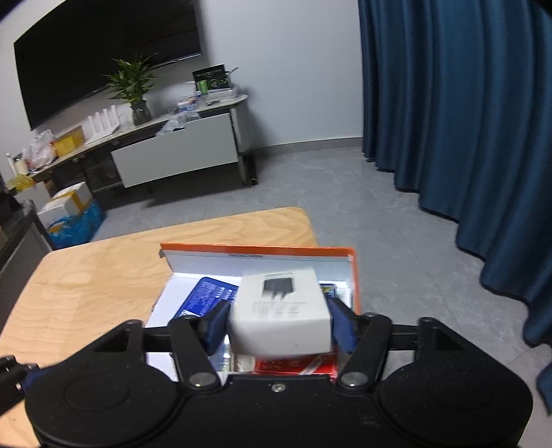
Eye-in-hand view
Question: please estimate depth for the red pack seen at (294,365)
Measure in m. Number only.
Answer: 0.143

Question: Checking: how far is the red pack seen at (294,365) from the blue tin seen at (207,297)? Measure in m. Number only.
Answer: 0.120

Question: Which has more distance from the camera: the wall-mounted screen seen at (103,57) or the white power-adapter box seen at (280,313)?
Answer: wall-mounted screen

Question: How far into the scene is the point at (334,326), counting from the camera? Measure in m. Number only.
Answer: 0.110

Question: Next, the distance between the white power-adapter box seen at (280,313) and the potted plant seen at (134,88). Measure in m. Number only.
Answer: 1.401

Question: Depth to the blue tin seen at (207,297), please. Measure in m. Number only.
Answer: 0.234

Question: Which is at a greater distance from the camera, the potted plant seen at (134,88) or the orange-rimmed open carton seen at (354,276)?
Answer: potted plant

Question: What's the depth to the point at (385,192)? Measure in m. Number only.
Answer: 1.152

